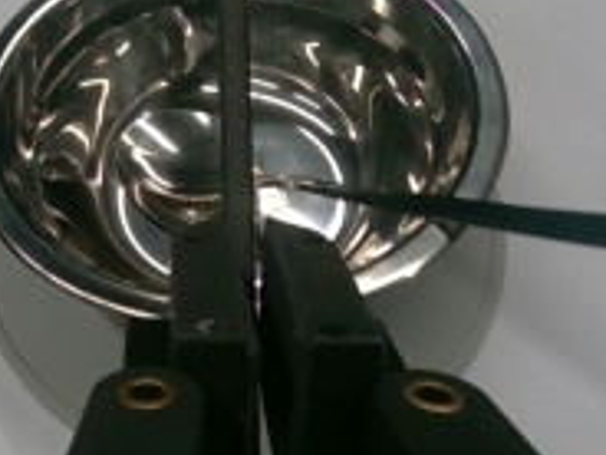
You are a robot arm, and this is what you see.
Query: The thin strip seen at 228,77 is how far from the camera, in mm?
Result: 119 mm
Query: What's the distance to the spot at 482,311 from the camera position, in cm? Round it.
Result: 21 cm
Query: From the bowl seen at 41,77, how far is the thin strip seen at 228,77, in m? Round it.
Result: 0.10 m
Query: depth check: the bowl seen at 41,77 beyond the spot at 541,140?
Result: no
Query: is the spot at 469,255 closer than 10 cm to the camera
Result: no
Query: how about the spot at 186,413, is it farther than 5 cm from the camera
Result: yes
